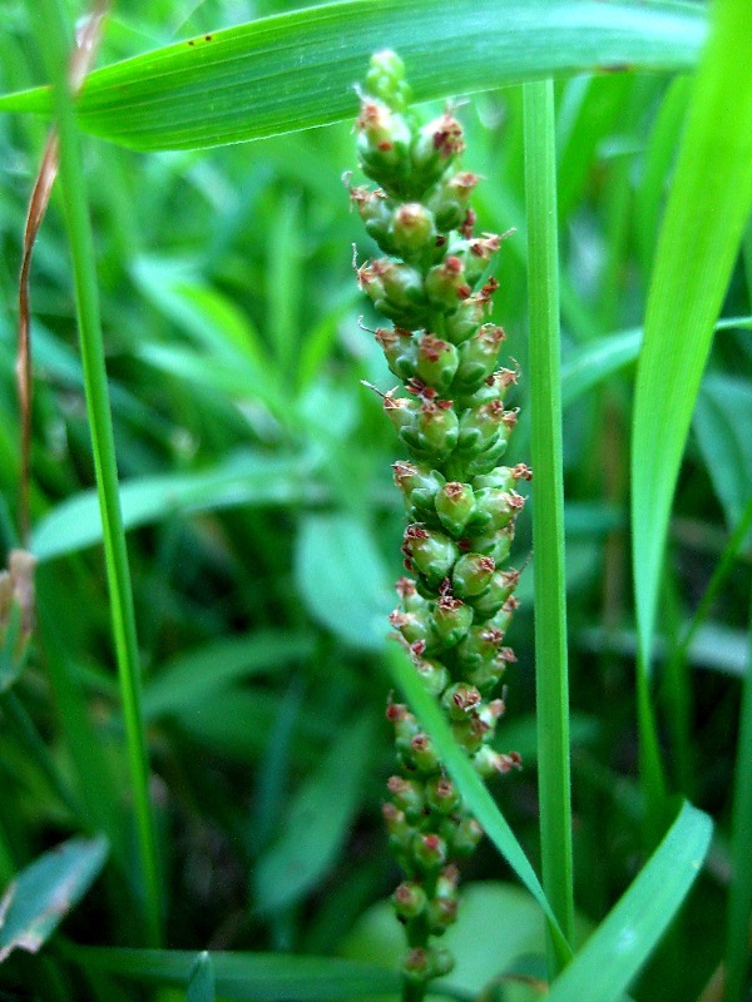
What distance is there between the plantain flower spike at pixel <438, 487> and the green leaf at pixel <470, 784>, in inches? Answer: 0.7
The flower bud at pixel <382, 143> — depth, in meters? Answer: 0.072
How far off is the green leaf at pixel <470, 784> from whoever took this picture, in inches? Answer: 2.8
